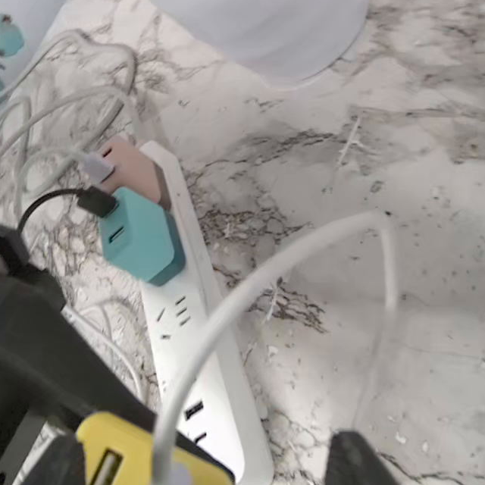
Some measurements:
Tell me the width of the teal charger located at 139,230 in the real world. Round it. Approximately 0.05m
For the teal charger located at 139,230 and the white power strip located at 220,423, whose distance to the camera is larger? The teal charger
